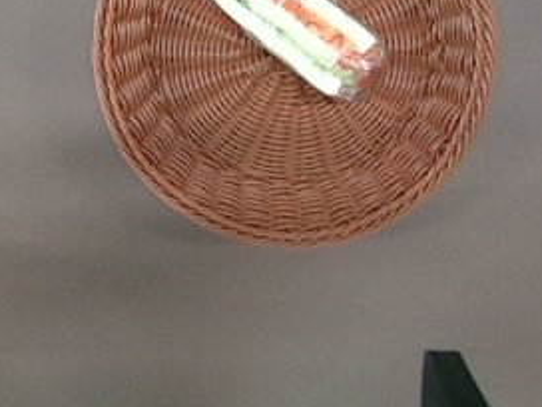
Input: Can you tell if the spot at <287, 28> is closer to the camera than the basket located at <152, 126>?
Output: yes
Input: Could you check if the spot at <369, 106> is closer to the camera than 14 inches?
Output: no
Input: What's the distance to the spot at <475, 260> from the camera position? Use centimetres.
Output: The depth is 66.5 centimetres.
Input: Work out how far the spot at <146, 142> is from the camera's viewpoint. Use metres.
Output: It's about 0.589 metres away.
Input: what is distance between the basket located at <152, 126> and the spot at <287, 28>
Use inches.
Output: I'd say 6.0 inches.
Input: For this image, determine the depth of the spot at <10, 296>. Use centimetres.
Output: Roughly 67.3 centimetres from the viewpoint.
